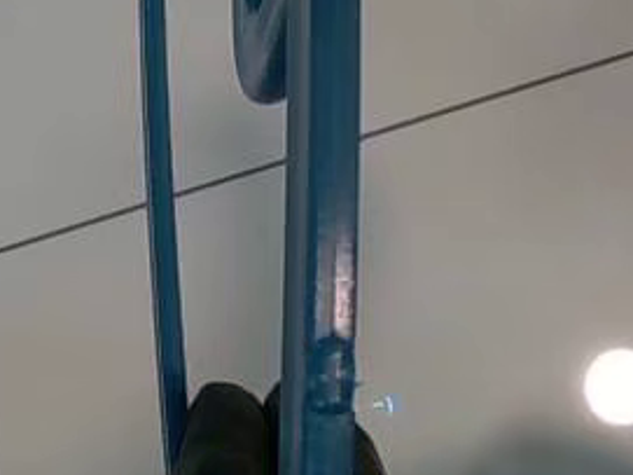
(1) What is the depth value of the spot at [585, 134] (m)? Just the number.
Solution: 0.629
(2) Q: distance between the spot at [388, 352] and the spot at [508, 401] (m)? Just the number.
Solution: 0.082
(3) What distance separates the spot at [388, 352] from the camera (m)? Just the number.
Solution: 0.606
